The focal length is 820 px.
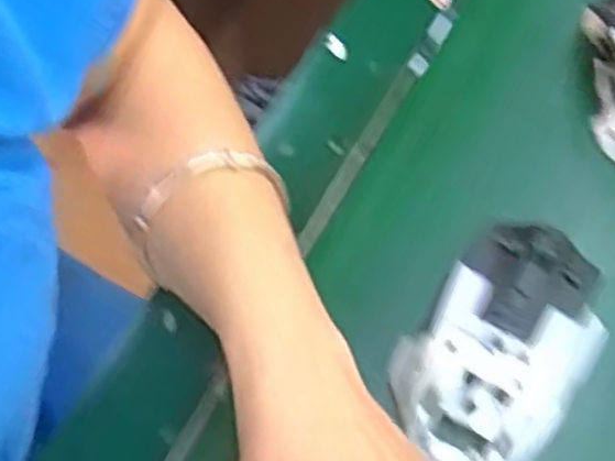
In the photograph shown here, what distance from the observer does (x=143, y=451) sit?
1.097 ft

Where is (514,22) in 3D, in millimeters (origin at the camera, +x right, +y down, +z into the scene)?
(109, -110, 431)

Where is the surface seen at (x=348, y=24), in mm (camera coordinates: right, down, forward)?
(21, -107, 425)

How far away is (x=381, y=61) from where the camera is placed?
16.33 inches

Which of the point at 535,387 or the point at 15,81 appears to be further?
the point at 535,387

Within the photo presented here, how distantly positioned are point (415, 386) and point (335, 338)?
51mm

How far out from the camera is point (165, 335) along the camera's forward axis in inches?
14.03

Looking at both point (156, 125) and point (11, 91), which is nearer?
point (11, 91)

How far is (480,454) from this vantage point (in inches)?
12.78

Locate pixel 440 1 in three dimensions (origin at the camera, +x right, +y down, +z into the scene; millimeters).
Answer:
(70, -121, 429)

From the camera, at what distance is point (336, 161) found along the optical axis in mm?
394

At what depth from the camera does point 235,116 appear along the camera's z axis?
0.363m

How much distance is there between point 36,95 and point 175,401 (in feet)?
0.473

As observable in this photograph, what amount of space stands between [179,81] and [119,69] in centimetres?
2.7

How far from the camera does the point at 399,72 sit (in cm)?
41.4

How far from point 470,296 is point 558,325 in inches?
1.41

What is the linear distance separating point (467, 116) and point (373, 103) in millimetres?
47

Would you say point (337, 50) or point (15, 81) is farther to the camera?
point (337, 50)

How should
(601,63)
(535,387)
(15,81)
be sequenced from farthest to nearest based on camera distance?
(601,63), (535,387), (15,81)

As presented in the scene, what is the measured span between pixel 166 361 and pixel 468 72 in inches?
8.06

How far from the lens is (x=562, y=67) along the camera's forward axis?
417 millimetres

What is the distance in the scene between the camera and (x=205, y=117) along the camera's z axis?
35.7 cm

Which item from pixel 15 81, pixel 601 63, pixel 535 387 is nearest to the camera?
pixel 15 81
